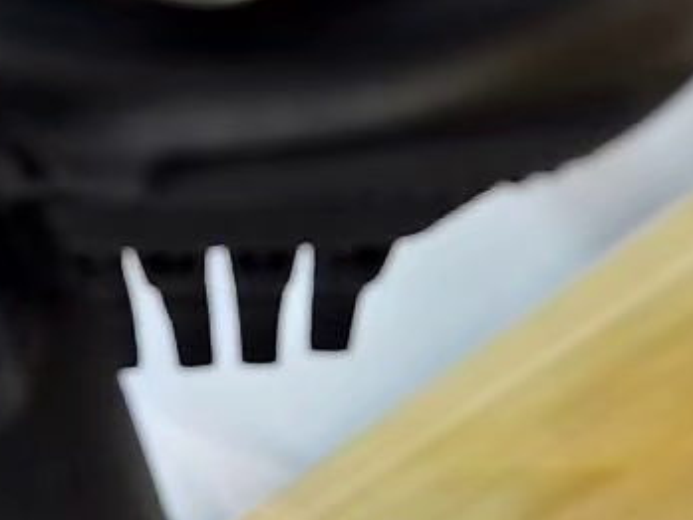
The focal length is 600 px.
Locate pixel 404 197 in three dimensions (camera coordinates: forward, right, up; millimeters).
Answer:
(63, 5, 6)

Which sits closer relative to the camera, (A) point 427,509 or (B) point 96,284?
(B) point 96,284

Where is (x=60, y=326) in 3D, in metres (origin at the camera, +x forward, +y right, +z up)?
(0.058, -0.029, -0.007)

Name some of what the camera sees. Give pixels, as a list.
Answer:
- shelf board (634, 445)

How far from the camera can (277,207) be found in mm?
61

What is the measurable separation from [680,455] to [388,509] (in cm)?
12.0

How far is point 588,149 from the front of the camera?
0.206 feet

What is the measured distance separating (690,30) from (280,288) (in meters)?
0.078

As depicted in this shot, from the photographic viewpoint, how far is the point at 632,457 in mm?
237

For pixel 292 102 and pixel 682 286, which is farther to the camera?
pixel 682 286

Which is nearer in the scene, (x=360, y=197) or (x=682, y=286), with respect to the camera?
(x=360, y=197)

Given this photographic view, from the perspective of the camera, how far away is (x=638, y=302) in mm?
264

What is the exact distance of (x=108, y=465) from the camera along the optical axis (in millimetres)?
61

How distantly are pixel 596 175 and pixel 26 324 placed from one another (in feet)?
0.931

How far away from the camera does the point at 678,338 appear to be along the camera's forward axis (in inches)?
9.92

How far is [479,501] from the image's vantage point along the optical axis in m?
0.257

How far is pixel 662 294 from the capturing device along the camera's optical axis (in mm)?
262
